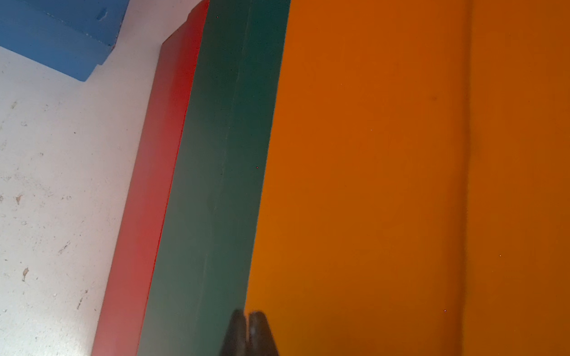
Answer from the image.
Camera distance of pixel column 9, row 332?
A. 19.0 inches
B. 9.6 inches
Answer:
B
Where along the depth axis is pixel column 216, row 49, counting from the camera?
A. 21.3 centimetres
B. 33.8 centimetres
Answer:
A
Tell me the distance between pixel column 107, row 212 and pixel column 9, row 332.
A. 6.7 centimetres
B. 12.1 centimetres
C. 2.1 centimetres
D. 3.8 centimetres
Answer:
B
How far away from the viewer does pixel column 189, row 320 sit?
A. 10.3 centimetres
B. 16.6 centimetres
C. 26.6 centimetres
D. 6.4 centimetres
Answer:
B
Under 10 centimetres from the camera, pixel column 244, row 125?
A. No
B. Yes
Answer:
A
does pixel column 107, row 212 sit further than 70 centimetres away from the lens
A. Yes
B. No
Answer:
B
